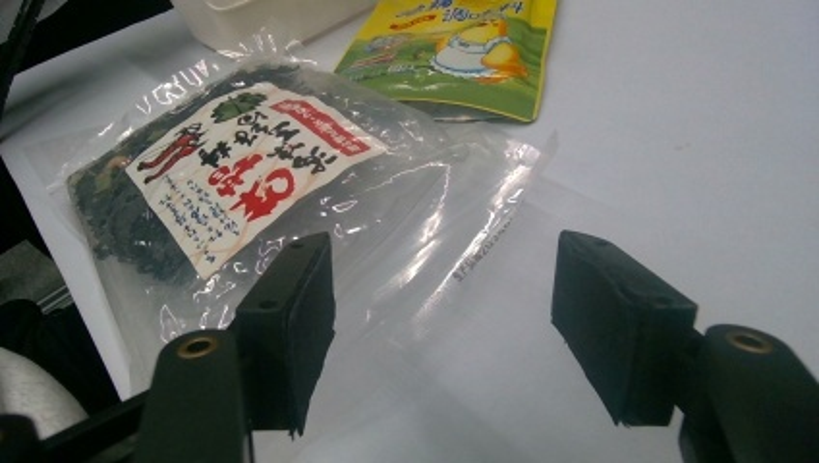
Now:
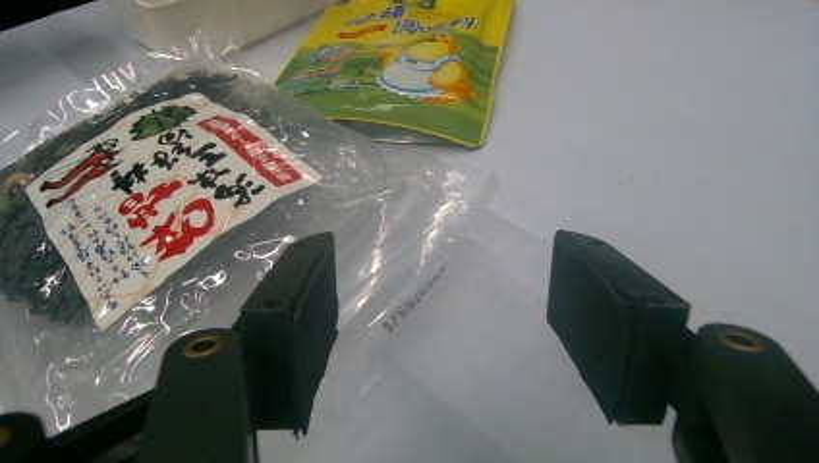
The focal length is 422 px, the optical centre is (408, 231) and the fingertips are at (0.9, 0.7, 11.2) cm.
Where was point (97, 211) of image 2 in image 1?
[189, 183]
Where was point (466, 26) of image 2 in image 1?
[514, 10]
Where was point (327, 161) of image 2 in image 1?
[392, 133]
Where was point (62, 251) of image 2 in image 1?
[162, 218]
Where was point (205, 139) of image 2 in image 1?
[279, 119]
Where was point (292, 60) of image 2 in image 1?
[348, 51]
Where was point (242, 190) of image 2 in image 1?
[316, 160]
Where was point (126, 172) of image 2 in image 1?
[212, 150]
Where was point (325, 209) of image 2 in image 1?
[394, 174]
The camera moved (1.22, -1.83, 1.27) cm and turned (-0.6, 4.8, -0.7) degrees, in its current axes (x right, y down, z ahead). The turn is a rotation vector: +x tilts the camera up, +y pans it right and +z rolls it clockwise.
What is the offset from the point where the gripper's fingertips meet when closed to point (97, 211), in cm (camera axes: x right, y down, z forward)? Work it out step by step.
Match in image 1: (189, 183)
Lens distortion: small
Corrected for the turn = (189, 183) rotated by (0.6, -4.8, 0.7) degrees = (142, 173)
Disparity in x = 142 - 97 = 45 px
Pixels from centre = 142 - 408 = -266 px
Depth = (focal length · move right - pixels from centre · move ahead) / disparity = (422 · 1.22 - (-266) · 1.27) / 45 = (514.84 - (-337.82)) / 45 = 852.66 / 45 = 18.9 cm
Right of the camera ≈ -14.1 cm
Down from the camera ≈ -0.9 cm
From the fingertips = (right, down, depth) - fingertips = (-14.1, -0.9, 18.9) - (0.9, 0.7, 11.2) = (-15.0, -1.6, 7.7) cm
If I closed now, would that point be between the fingertips? no
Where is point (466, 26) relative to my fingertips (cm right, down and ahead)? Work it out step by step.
Match in image 1: (514, 10)
Lens distortion: small
Corrected for the turn = (514, 10) rotated by (0.6, -4.8, 0.7) degrees = (480, 9)
Disparity in y = 9 - 26 = -17 px
Pixels from centre = 9 - 231 = -222 px
Depth = (focal length · move down - pixels from centre · move ahead) / disparity = (422 · (-1.83) - (-222) · 1.27) / (-17) = (-772.26 - (-281.94)) / (-17) = -490.32 / (-17) = 28.8 cm
Right of the camera = (x - centre x) · depth / focal length = (466 - 408) · 28.8 / 422 = 4.0 cm
Down from the camera = (y - centre y) · depth / focal length = (26 - 231) · 28.8 / 422 = -14.0 cm
From the fingertips = (right, down, depth) - fingertips = (4.0, -14.0, 28.8) - (0.9, 0.7, 11.2) = (3.1, -14.7, 17.6) cm
If I closed now, would that point be between the fingertips? no
